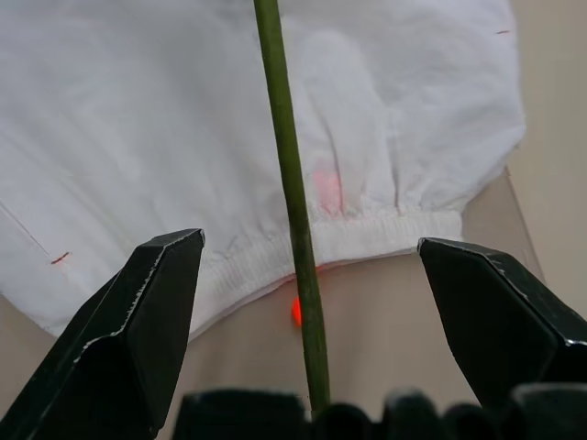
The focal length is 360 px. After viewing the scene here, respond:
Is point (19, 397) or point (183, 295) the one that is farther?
point (183, 295)

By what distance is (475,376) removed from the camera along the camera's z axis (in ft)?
0.240

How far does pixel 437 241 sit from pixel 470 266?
0.74 inches

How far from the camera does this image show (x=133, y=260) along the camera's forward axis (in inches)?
2.77

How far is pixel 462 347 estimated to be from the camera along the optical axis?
78 mm

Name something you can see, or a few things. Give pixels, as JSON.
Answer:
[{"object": "stretchy waistband", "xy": [367, 233]}]

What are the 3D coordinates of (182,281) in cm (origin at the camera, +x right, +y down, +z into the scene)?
(-2.4, 1.5, 8.0)

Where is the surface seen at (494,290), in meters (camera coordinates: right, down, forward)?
(0.038, 0.014, 0.067)

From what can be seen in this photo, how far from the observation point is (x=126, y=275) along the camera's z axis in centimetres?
6.6

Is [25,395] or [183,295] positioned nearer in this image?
[25,395]

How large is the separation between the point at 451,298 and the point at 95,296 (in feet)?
0.241

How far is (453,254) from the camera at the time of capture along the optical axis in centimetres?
8.2

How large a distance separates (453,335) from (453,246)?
0.80 inches

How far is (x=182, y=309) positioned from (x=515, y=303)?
65mm

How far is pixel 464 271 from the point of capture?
3.02 inches

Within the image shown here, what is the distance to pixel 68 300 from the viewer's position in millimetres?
181

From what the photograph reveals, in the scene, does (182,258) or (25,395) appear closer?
(25,395)

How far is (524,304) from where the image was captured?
61 mm
